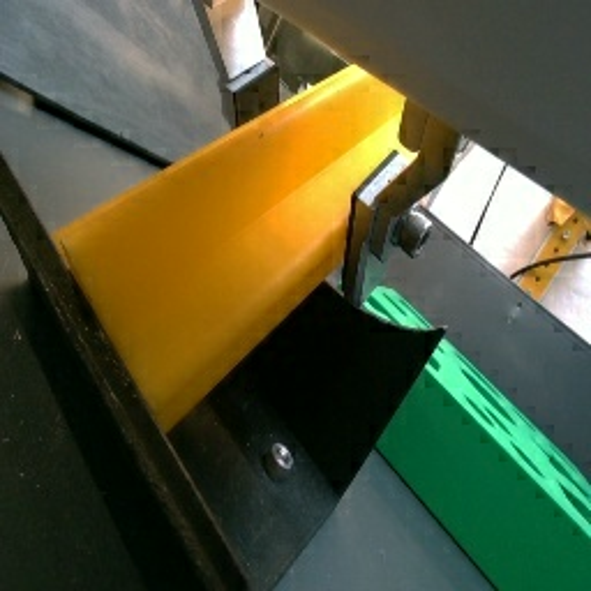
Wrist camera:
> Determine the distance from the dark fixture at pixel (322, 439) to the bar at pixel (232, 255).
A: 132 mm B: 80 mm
B
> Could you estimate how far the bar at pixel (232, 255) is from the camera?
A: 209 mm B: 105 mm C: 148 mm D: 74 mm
B
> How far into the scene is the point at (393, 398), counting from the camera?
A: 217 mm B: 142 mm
B
